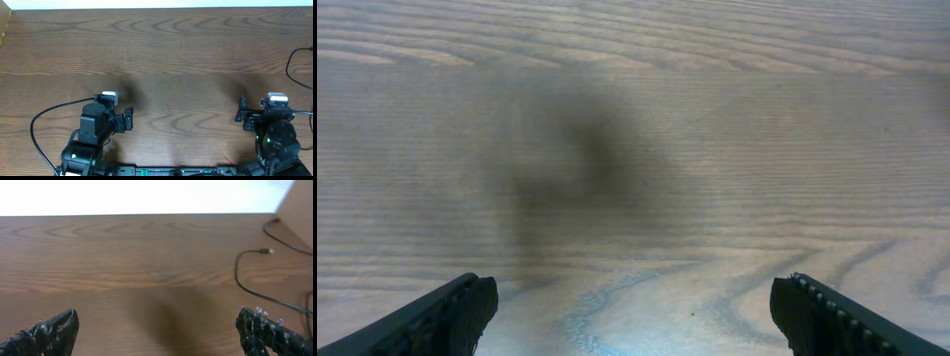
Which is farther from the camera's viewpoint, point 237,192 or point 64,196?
point 237,192

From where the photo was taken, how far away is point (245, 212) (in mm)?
667

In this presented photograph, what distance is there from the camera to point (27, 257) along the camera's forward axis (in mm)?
458

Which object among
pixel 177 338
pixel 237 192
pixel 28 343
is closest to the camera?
pixel 28 343

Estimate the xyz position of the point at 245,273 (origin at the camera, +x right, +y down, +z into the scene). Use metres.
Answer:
(0.256, 0.019, 0.444)

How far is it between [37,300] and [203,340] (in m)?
0.389

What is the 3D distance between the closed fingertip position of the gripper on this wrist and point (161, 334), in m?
0.258

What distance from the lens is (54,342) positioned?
0.074 metres

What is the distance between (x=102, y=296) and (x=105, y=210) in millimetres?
369

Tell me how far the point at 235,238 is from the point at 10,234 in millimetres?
759

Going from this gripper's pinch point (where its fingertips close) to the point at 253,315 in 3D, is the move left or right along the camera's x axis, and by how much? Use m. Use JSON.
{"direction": "right", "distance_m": 0.051}

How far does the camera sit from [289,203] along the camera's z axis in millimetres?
609

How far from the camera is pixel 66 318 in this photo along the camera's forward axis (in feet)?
0.273

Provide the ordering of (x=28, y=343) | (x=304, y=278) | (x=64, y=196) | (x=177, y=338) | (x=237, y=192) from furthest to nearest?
(x=237, y=192)
(x=64, y=196)
(x=304, y=278)
(x=177, y=338)
(x=28, y=343)

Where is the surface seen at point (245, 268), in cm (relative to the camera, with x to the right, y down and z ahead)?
(26.3, 0.3, 46.0)

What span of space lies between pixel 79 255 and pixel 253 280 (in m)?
0.499

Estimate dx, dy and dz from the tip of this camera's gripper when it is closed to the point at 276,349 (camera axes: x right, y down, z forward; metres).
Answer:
(0.052, 0.000, -0.028)

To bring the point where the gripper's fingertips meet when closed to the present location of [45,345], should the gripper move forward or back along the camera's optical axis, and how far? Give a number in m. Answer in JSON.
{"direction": "back", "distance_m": 0.027}

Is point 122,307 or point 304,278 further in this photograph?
point 304,278

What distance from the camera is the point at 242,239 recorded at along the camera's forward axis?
54.6cm

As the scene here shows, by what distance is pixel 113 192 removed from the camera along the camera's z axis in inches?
21.99

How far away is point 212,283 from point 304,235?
430mm

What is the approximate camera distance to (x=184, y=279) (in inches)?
16.81

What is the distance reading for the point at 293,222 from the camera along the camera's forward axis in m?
0.598

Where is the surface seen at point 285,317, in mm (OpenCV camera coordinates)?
(302, 117, 363)

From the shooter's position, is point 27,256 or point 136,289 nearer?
point 136,289

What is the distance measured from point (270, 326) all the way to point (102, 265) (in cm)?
43.0
